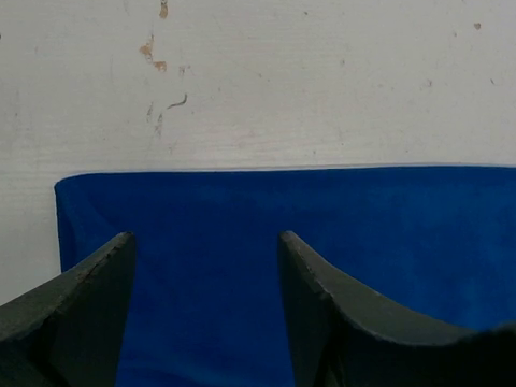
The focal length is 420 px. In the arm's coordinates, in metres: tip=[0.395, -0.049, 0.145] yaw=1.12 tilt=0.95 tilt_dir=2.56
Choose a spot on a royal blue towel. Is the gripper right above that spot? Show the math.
Royal blue towel: at (463, 244)
Where the gripper would land: (179, 224)
Gap right in the picture ~ 0.216 m
Gap up in the picture ~ -0.017 m
Picture right, in the arm's axes = (cos(yaw), sin(yaw)) = (cos(1.12), sin(1.12)) = (0.436, 0.900)
Picture up, in the arm's axes = (-sin(yaw), cos(yaw)) = (-0.900, 0.436)
Move = gap right * picture right + gap up * picture up = 0.216 * (0.436, 0.900) + (-0.017) * (-0.900, 0.436) = (0.109, 0.187) m
New position = tip + move = (0.395, -0.049) + (0.109, 0.187) = (0.504, 0.138) m
Length of the move = sqrt(0.109**2 + 0.187**2) = 0.216 m
Lined up (within 0.02 m)? 0.216 >= 0.02, so no
